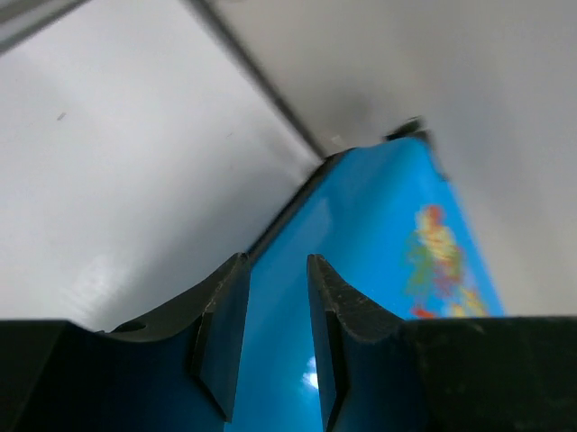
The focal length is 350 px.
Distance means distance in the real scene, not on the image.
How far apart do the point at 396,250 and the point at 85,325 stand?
26.4 cm

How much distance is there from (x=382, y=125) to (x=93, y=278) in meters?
0.446

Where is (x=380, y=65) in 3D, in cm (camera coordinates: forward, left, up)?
(47.9, -12.2, 21.3)

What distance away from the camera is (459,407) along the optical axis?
2.9 centimetres

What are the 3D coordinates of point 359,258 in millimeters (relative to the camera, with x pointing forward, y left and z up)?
(245, -47, -26)

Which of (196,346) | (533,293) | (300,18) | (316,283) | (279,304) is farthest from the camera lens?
(533,293)

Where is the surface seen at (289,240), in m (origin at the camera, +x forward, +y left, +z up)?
(0.267, 0.001, -0.015)

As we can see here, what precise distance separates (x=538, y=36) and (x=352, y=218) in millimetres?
333

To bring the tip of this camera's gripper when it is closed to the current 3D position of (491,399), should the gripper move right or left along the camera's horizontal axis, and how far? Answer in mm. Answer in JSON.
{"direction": "right", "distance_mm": 23}

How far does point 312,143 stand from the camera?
0.572 metres

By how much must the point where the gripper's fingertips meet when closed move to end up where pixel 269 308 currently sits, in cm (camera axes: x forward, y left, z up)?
(7.0, 0.8, -3.8)

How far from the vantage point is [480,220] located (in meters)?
0.625

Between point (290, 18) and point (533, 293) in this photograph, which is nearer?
point (290, 18)

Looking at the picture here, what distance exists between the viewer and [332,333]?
71 millimetres

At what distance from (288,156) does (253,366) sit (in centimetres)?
37.2

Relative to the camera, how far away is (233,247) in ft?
1.376

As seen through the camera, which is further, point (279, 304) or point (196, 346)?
point (279, 304)

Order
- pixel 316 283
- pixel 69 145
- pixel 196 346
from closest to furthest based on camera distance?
pixel 196 346 < pixel 316 283 < pixel 69 145

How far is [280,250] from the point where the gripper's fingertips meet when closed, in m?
0.111

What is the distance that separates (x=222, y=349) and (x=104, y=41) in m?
0.369

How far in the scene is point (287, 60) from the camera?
520 millimetres

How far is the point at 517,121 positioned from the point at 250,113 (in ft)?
1.185

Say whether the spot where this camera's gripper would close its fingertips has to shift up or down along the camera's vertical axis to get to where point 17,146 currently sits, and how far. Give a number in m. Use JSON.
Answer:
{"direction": "up", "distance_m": 0.076}

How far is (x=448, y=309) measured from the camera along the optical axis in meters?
0.326

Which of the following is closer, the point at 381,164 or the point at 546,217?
the point at 381,164

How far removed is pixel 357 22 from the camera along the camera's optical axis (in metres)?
0.447

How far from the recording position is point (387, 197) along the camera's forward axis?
0.287 metres
